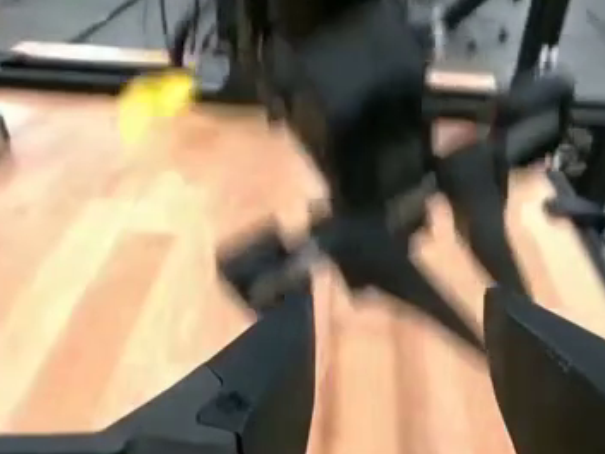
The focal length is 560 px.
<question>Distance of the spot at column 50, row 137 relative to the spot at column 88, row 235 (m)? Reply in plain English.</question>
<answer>As the crow flies, the spot at column 88, row 235 to the spot at column 50, row 137 is 0.207m.</answer>
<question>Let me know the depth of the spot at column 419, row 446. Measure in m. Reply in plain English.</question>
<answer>From the viewpoint of this photo, the spot at column 419, row 446 is 0.333m away.</answer>
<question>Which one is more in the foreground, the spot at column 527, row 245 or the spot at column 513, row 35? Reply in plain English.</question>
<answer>The spot at column 527, row 245 and the spot at column 513, row 35 differ in depth, and the closer of them is the spot at column 527, row 245.</answer>
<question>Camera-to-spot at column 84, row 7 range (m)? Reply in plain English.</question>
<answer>Measured from the camera, the spot at column 84, row 7 is 4.024m away.</answer>
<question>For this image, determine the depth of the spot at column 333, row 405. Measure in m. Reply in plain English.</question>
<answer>The camera sees the spot at column 333, row 405 at a depth of 0.357m.</answer>
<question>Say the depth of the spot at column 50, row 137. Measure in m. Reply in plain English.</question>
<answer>The range from the camera to the spot at column 50, row 137 is 0.645m.</answer>
